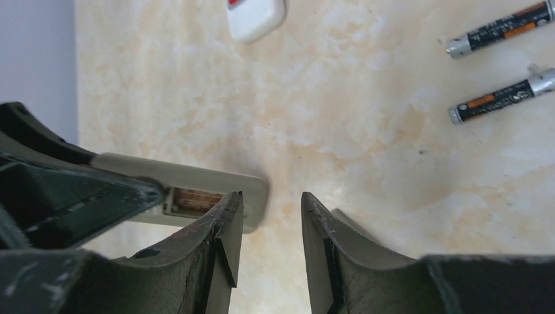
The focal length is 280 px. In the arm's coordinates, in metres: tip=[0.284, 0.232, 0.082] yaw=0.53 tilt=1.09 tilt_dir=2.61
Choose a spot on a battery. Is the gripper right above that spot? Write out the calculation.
Battery: pixel (537, 16)
Going straight down, the gripper lands at: (336, 189)
Gap right in the image ~ 0.105 m
Gap up in the image ~ 0.082 m
Image right, in the arm's axes = (cos(yaw), sin(yaw)) = (cos(0.53), sin(0.53)) = (0.863, 0.506)
Image up, in the arm's axes = (-sin(yaw), cos(yaw)) = (-0.506, 0.863)
Move = gap right * image right + gap up * image up = 0.105 * (0.863, 0.506) + 0.082 * (-0.506, 0.863) = (0.049, 0.124) m
New position = tip + move = (0.284, 0.232) + (0.049, 0.124) = (0.333, 0.356) m
Distance to move = sqrt(0.049**2 + 0.124**2) = 0.133 m
Lined up (within 0.02 m)? 0.133 >= 0.02, so no
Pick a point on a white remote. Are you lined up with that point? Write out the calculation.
White remote: pixel (255, 16)
Going straight down, the gripper lands at: (336, 189)
Gap right in the image ~ -0.057 m
Gap up in the image ~ 0.133 m
Image right, in the arm's axes = (cos(yaw), sin(yaw)) = (cos(0.53), sin(0.53)) = (0.863, 0.506)
Image up, in the arm's axes = (-sin(yaw), cos(yaw)) = (-0.506, 0.863)
Move = gap right * image right + gap up * image up = -0.057 * (0.863, 0.506) + 0.133 * (-0.506, 0.863) = (-0.116, 0.086) m
New position = tip + move = (0.284, 0.232) + (-0.116, 0.086) = (0.168, 0.318) m
Distance to move = sqrt((-0.116)**2 + 0.086**2) = 0.144 m
Lined up (within 0.02 m)? 0.144 >= 0.02, so no
